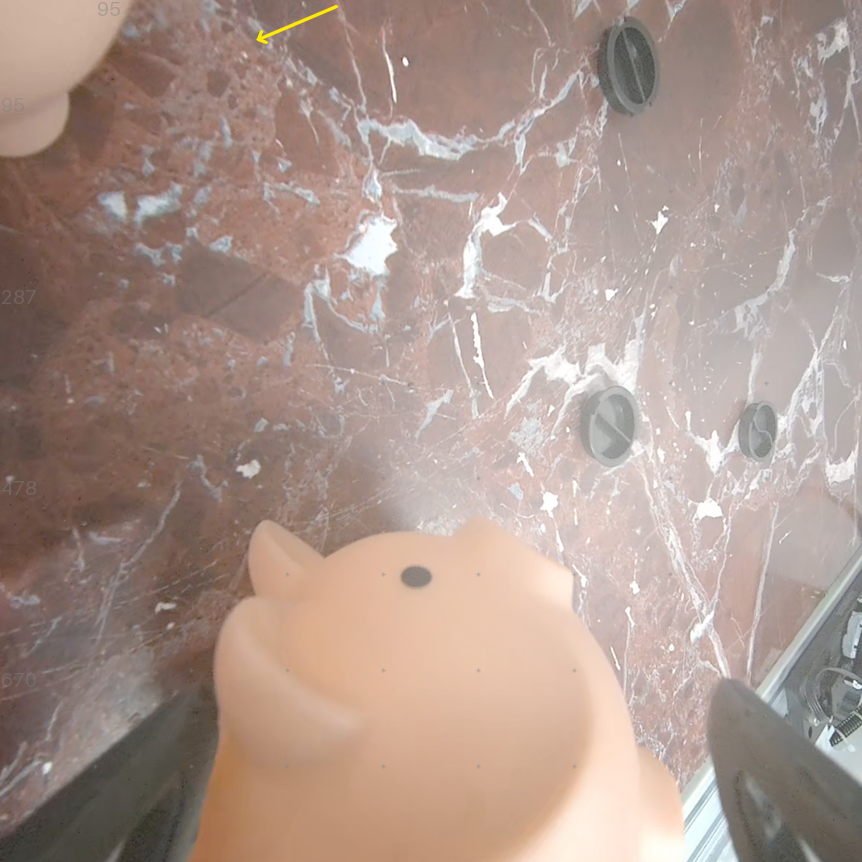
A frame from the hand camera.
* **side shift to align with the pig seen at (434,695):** Left by 0.5 cm
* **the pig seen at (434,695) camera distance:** 8.9 cm
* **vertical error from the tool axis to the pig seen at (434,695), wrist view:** Up by 0.8 cm
